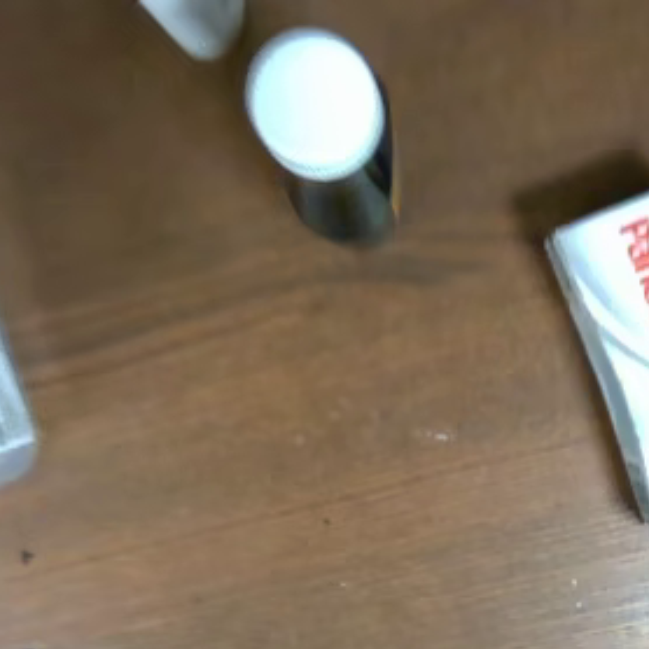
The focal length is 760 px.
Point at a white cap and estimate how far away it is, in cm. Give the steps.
Pixel: (313, 101)
Edge pixels: (257, 133), (372, 76)
Size in the image = √((372 − 257)² + (133 − 76)²) = 128 px
True size ≈ 3.0 cm
Depth = focal length × true size ÷ size in the image = 760 × 3.0 ÷ 128 = 17.8 cm
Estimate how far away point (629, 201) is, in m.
0.26
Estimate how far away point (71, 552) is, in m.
0.31
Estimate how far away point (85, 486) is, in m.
0.30
